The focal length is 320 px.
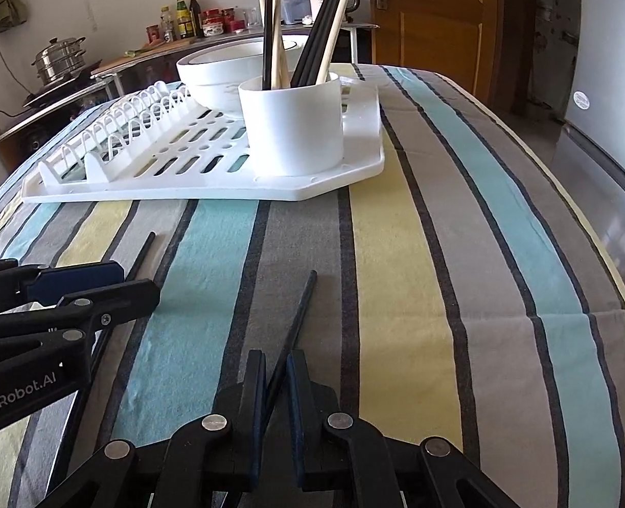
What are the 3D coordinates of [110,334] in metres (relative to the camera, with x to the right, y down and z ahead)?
(-0.103, 0.040, 0.134)

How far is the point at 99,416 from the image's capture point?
0.103m

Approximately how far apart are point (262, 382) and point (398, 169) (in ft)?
0.637

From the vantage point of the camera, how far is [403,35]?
119.2 cm

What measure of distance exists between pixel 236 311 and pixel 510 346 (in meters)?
0.137

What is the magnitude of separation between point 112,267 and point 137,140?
0.572 ft

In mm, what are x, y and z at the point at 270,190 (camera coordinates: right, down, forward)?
(-25, -38, 185)

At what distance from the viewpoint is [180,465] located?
0.179 ft

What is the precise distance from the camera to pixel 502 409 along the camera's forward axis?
0.352 ft

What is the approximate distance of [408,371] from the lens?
0.405 ft

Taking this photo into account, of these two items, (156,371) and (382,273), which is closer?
(156,371)

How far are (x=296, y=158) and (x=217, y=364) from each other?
0.439 feet

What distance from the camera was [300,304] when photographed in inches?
5.85

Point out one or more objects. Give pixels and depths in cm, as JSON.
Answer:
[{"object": "white cup", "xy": [293, 127], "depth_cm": 18.1}, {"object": "striped tablecloth", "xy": [402, 256], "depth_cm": 17.0}]

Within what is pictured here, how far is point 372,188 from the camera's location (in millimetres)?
215

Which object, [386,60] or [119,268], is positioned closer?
[119,268]

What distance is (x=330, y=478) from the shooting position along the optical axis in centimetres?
6.3

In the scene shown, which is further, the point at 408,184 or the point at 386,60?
the point at 386,60
